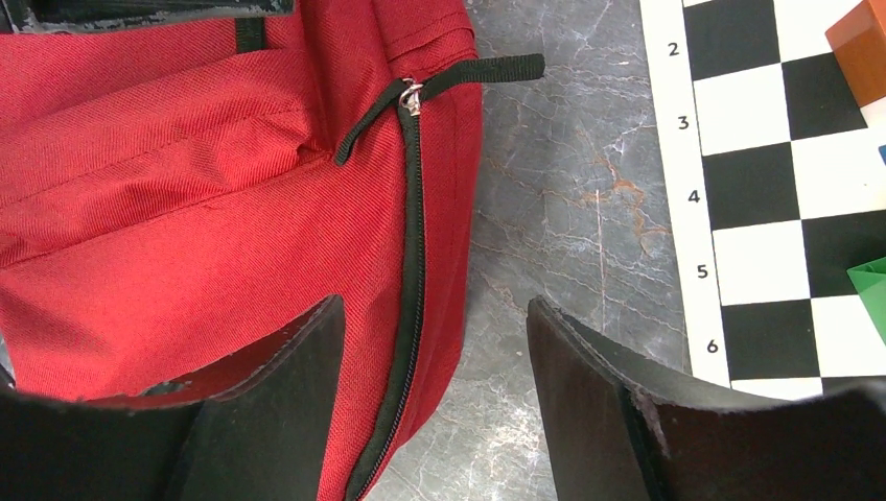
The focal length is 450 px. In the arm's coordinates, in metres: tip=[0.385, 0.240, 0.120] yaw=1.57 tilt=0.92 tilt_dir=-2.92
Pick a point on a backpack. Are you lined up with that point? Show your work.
Backpack: pixel (241, 153)
Spot straight below the gripper: (493, 282)
Error right in the image ≈ -0.086 m
Error up in the image ≈ 0.058 m
Image right, in the arm's axes = (cos(yaw), sin(yaw)) = (cos(1.57), sin(1.57)) = (0.001, 1.000)
Image up, in the arm's axes = (-sin(yaw), cos(yaw)) = (-1.000, 0.001)
Move = error right × image right + error up × image up = -0.086 × (0.001, 1.000) + 0.058 × (-1.000, 0.001) = (-0.058, -0.086) m
Goal = tip + move = (0.385, 0.240) + (-0.058, -0.086) = (0.327, 0.154) m
Length of the move = √((-0.058)² + (-0.086)²) = 0.104 m
Lined up (within 0.02 m)? 0.104 ≥ 0.02, so no
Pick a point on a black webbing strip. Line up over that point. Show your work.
Black webbing strip: pixel (518, 68)
Spot straight below the gripper: (493, 282)
Error right in the image ≈ 0.025 m
Error up in the image ≈ 0.083 m
Image right, in the arm's axes = (cos(yaw), sin(yaw)) = (cos(1.57), sin(1.57)) = (0.001, 1.000)
Image up, in the arm's axes = (-sin(yaw), cos(yaw)) = (-1.000, 0.001)
Move = error right × image right + error up × image up = 0.025 × (0.001, 1.000) + 0.083 × (-1.000, 0.001) = (-0.083, 0.025) m
Goal = tip + move = (0.385, 0.240) + (-0.083, 0.025) = (0.302, 0.265) m
Length of the move = √((-0.083)² + 0.025²) = 0.087 m
Lined up before moving (within 0.02 m)? 0.087 ≥ 0.02, so no
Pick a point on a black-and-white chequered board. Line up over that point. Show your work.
Black-and-white chequered board: pixel (776, 169)
Spot straight below the gripper: (493, 282)
Error right in the image ≈ 0.136 m
Error up in the image ≈ 0.055 m
Image right, in the arm's axes = (cos(yaw), sin(yaw)) = (cos(1.57), sin(1.57)) = (0.001, 1.000)
Image up, in the arm's axes = (-sin(yaw), cos(yaw)) = (-1.000, 0.001)
Move = error right × image right + error up × image up = 0.136 × (0.001, 1.000) + 0.055 × (-1.000, 0.001) = (-0.055, 0.136) m
Goal = tip + move = (0.385, 0.240) + (-0.055, 0.136) = (0.330, 0.376) m
Length of the move = √((-0.055)² + 0.136²) = 0.147 m
Lined up before moving (within 0.02 m)? 0.147 ≥ 0.02, so no
